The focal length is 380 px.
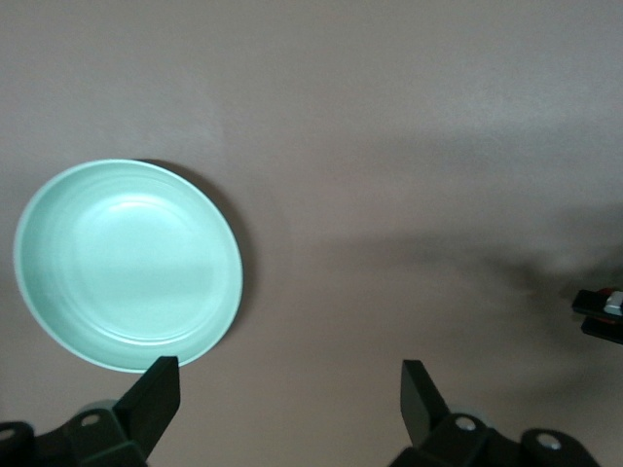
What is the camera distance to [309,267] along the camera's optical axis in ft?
1.178

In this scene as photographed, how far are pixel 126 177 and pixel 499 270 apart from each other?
355mm

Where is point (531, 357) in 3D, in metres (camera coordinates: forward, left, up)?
(0.385, -0.223, -0.123)

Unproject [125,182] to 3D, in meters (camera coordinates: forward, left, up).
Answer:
(0.330, 0.167, 0.049)

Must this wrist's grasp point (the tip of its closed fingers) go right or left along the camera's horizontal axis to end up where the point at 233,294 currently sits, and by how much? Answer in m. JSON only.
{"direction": "left", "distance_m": 0.064}

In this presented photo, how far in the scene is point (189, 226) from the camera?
34.3 centimetres

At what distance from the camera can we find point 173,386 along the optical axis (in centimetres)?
14.5

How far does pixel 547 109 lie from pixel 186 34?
316 mm

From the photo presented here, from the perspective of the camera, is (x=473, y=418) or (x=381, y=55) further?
(x=381, y=55)

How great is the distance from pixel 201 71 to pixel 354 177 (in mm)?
160

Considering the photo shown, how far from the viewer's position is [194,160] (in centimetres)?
33.5

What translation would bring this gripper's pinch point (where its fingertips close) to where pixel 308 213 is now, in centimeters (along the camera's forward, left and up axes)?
(18.3, -0.4, 8.4)

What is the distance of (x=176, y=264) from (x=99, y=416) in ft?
0.848

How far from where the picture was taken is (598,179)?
1.124 ft

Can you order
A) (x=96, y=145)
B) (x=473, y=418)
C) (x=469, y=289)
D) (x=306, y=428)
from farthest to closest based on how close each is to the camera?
1. (x=306, y=428)
2. (x=469, y=289)
3. (x=96, y=145)
4. (x=473, y=418)

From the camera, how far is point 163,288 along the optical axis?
35.8cm

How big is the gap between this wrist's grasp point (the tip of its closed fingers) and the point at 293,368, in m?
0.232

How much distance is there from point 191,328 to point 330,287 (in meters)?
0.140

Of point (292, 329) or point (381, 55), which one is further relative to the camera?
point (292, 329)

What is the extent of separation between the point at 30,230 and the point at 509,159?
1.408 ft

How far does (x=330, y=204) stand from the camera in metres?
0.345

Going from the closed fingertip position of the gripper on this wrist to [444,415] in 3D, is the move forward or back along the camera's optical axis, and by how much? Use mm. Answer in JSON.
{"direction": "back", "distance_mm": 51}

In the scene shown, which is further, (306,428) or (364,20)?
(306,428)

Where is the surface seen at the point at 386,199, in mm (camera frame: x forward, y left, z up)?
(345, -66, 34)

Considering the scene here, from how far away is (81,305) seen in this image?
360 millimetres

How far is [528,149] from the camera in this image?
33.5 centimetres

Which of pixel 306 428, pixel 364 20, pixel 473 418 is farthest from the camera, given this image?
pixel 306 428
